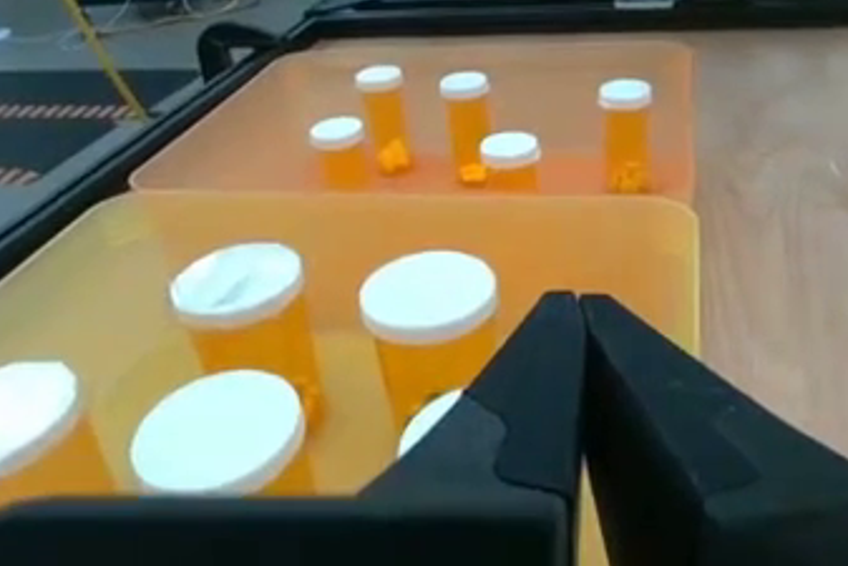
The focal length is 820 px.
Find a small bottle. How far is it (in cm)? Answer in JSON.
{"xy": [1, 446], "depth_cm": 21.6}
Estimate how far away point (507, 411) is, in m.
0.07
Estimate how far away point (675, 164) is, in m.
0.45
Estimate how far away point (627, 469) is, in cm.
7.8
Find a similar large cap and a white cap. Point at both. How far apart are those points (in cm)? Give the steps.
Similar large cap: pixel (240, 283), depth ≈ 27.7 cm
White cap: pixel (217, 438), depth ≈ 20.9 cm
Difference across the image ≈ 3.6 cm
Depth difference = 27.7 - 20.9 = 6.8 cm
Distance = √(difference across the image² + depth difference²) = √(3.6² + 6.8²) = 7.7 cm
